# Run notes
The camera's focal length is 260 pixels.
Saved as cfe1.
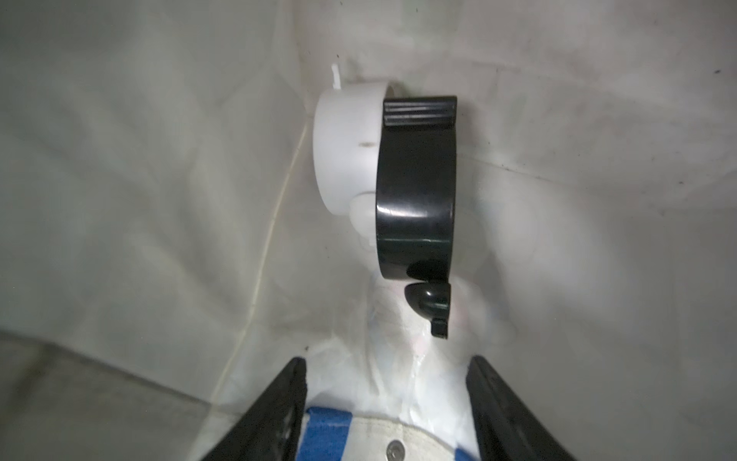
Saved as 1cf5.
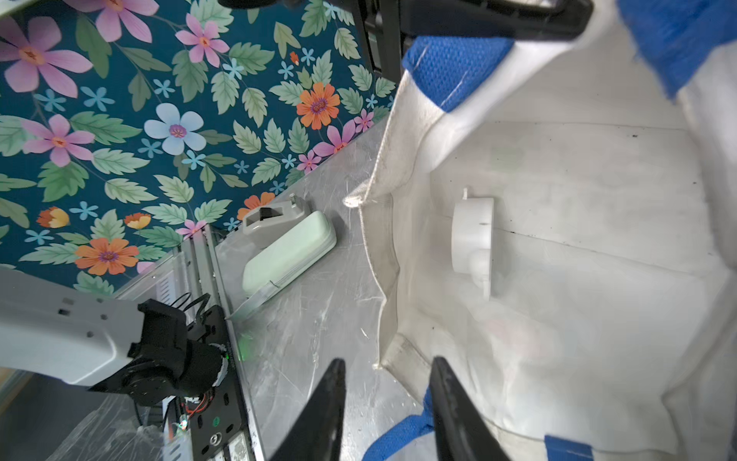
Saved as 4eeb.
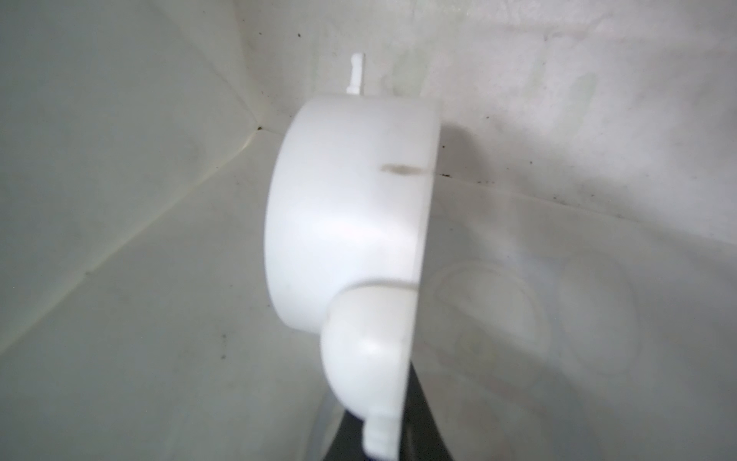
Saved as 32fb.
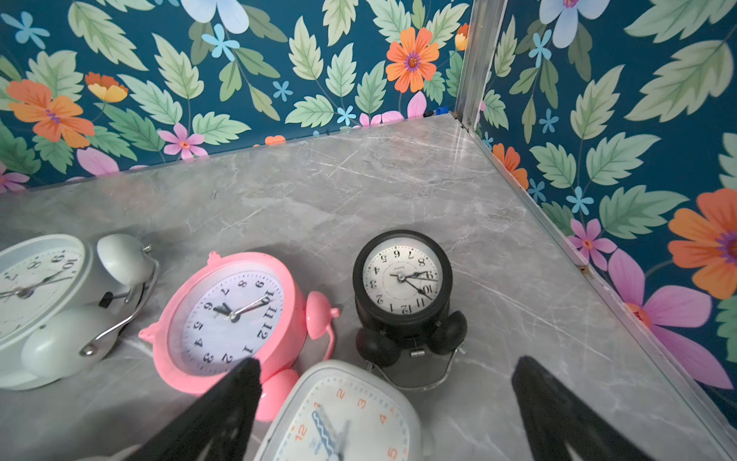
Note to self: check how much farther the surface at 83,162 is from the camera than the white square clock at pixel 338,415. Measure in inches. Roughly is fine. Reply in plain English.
The depth of the surface at 83,162 exceeds that of the white square clock at pixel 338,415 by 9 inches.
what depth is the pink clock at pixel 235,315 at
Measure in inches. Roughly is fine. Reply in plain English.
The pink clock at pixel 235,315 appears at a camera distance of 8 inches.
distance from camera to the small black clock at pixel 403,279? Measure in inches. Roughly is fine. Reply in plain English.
The small black clock at pixel 403,279 appears at a camera distance of 8 inches.
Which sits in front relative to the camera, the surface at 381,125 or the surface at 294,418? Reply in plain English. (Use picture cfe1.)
The nearer to the camera, of the surface at 381,125 and the surface at 294,418, is the surface at 294,418.
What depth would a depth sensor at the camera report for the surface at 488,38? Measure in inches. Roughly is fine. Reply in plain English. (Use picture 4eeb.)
Looking through the camera, the surface at 488,38 is about 4 inches away.
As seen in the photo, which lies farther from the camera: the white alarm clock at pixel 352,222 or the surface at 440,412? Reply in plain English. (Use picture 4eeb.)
As for the white alarm clock at pixel 352,222 and the surface at 440,412, the farther away is the surface at 440,412.
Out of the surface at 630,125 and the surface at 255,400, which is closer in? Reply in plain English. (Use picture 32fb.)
Weighing the surface at 630,125 against the surface at 255,400 for camera distance, the nearer is the surface at 255,400.
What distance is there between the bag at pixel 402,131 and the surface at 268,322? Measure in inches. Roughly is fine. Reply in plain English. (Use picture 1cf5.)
As the crow flies, the bag at pixel 402,131 to the surface at 268,322 is 16 inches.
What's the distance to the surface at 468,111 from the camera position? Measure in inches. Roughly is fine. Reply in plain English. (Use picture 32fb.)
Seen from the camera, the surface at 468,111 lies at a depth of 18 inches.
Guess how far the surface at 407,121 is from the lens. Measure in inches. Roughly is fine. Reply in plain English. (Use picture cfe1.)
The range from the camera to the surface at 407,121 is 5 inches.
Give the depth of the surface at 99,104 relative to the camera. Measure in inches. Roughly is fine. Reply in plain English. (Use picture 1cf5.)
The estimated depth of the surface at 99,104 from the camera is 16 inches.
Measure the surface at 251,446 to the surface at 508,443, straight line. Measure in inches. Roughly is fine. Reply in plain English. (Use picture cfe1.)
The straight-line distance between the surface at 251,446 and the surface at 508,443 is 3 inches.
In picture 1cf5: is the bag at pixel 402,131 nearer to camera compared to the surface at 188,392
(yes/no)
Yes.
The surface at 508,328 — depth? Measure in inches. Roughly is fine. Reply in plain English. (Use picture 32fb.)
The photo places the surface at 508,328 at a depth of 9 inches.
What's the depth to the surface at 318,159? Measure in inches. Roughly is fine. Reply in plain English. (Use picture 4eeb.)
The photo places the surface at 318,159 at a depth of 3 inches.
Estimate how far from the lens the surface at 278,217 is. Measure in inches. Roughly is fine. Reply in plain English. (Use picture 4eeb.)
The camera is separated from the surface at 278,217 by 3 inches.
